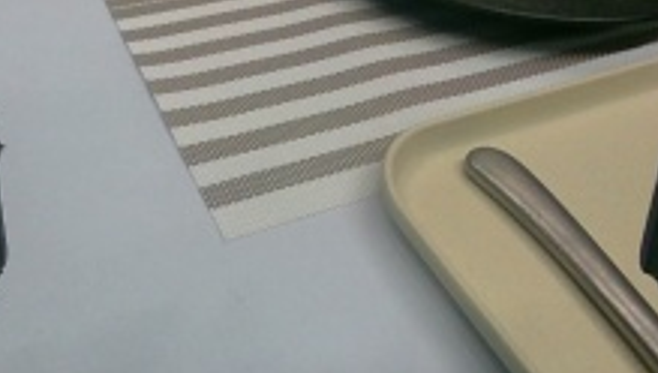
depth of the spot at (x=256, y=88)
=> 10.6 inches
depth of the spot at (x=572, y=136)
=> 10.1 inches
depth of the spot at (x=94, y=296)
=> 7.5 inches
